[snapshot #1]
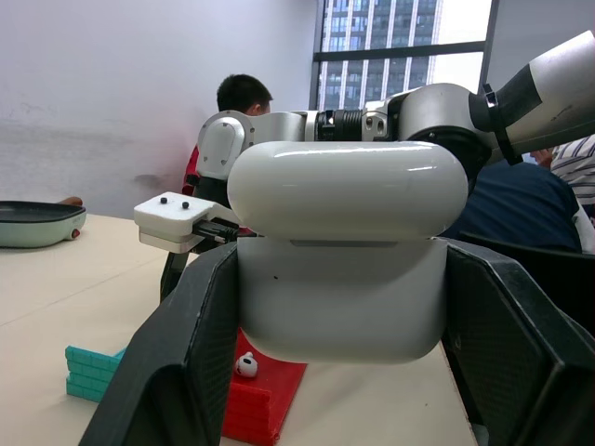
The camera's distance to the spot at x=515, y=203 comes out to 101.3 cm.
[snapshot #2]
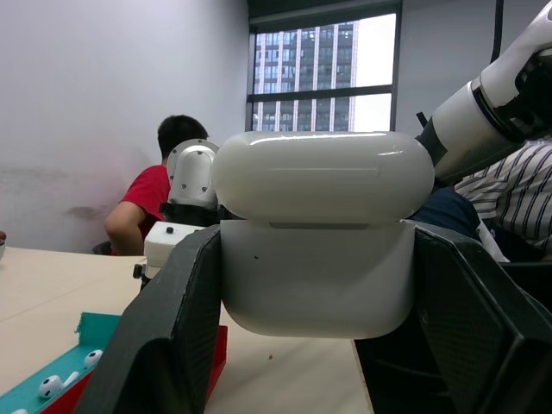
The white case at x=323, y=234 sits 8.5 cm from the camera.
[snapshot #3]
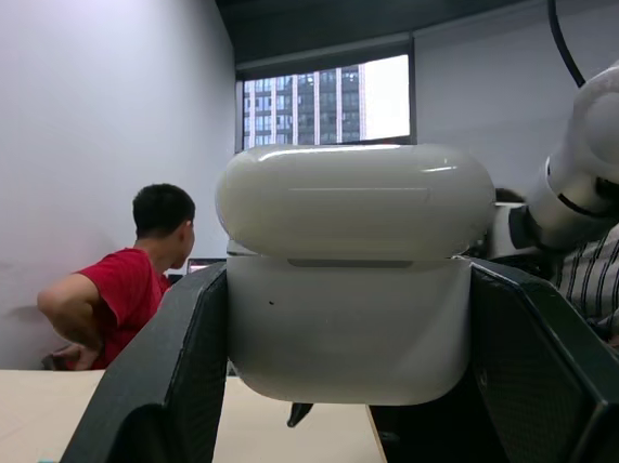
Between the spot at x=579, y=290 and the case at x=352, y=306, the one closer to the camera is the case at x=352, y=306.
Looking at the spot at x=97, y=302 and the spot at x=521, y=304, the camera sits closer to the spot at x=521, y=304.
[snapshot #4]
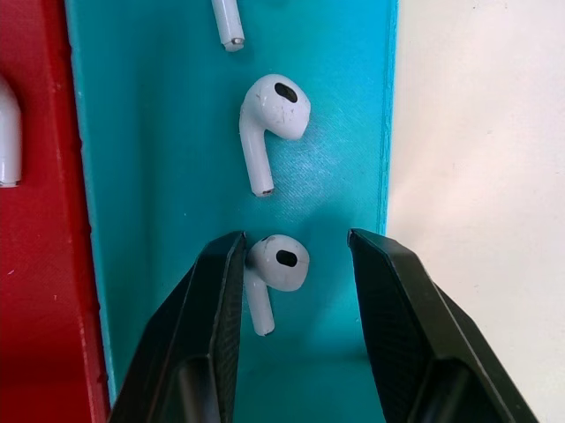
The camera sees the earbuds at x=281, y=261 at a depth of 10.3 cm.
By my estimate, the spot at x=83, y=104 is 6.9 cm from the camera.
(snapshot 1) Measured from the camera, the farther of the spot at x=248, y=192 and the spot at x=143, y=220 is the spot at x=143, y=220.
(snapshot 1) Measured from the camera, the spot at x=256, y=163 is 7.4 cm away.
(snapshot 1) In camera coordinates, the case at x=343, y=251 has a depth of 8.5 cm.
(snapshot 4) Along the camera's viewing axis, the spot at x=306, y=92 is 10.2 cm out.
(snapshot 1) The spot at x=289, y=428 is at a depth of 24.8 cm.
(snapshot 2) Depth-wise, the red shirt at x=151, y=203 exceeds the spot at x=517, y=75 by 80.7 cm.
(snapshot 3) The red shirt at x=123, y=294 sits 99.3 cm from the camera.
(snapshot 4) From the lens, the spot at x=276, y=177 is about 10.6 cm away.
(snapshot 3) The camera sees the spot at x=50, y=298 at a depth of 89.9 cm.
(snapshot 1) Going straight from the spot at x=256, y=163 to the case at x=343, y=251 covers 2.9 cm.
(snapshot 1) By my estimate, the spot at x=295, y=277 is 8.7 cm from the camera.
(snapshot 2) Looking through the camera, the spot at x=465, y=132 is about 27.8 cm away.
